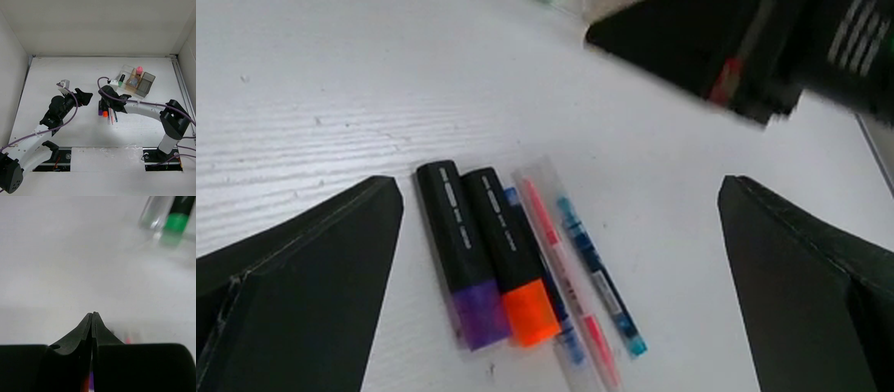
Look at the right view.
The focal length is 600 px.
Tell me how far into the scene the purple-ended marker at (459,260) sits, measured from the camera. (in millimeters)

319 millimeters from the camera.

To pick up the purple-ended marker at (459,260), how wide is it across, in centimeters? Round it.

It measures about 2 centimeters.

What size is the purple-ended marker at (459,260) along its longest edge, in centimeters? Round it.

It comes to about 10 centimeters.

